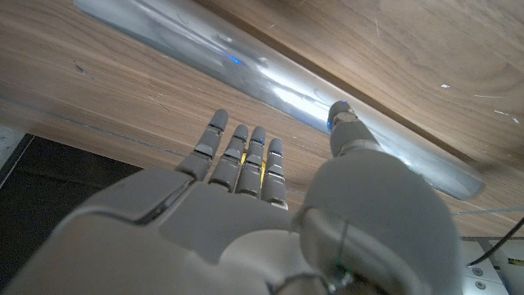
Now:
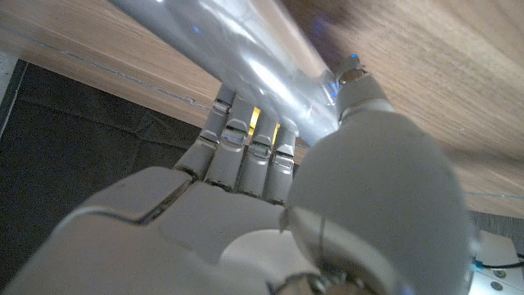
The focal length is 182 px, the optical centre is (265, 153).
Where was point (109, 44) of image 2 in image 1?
[136, 117]
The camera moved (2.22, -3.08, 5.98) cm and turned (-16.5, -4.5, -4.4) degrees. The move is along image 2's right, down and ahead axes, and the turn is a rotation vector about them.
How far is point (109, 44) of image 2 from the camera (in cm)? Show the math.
In image 1: (136, 117)
Lens distortion: small, but non-square pixels can throw off triangulation
Depth ~ 27.1 cm
